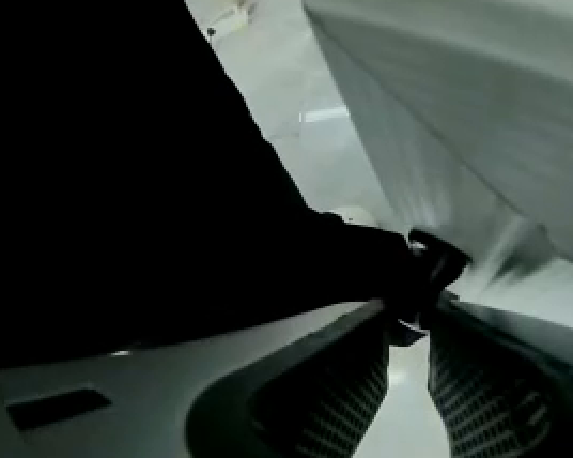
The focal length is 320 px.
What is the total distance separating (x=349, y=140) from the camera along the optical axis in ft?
2.643

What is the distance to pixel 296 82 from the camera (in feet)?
3.224

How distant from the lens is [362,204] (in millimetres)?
731

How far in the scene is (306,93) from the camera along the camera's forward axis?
942 millimetres

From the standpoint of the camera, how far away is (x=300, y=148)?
0.868 metres

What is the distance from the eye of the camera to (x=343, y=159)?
0.794 m

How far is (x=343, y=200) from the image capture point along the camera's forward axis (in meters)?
0.754
